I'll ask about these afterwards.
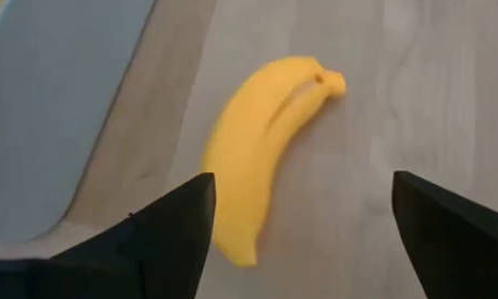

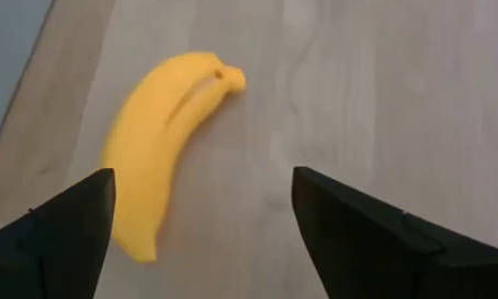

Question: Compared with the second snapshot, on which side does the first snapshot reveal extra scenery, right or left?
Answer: Left

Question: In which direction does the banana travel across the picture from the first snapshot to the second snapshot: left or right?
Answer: Left

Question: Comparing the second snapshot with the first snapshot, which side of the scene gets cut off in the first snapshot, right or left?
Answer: Right

